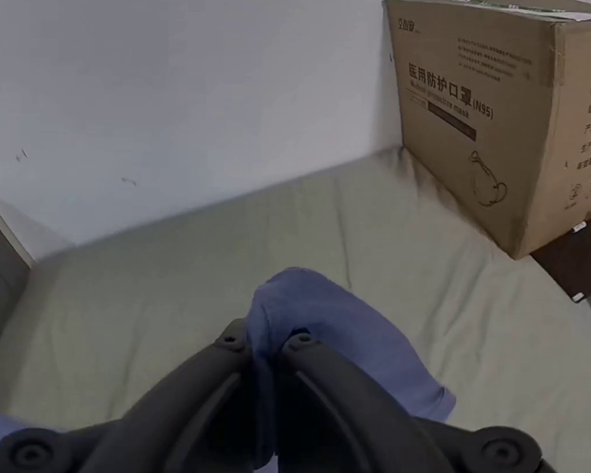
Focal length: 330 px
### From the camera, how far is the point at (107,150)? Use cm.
The z-distance from the camera to the point at (107,150) is 87.4 centimetres.

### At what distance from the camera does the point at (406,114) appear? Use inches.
From where the picture was taken, the point at (406,114) is about 38.1 inches away.

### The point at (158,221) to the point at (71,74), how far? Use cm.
The real-world distance between the point at (158,221) and the point at (71,74) is approximately 56.7 centimetres.

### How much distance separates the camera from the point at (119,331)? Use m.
The distance from the camera to the point at (119,331) is 0.741 metres.

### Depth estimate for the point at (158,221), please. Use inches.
Seen from the camera, the point at (158,221) lies at a depth of 42.2 inches.

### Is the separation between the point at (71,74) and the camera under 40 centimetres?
No.

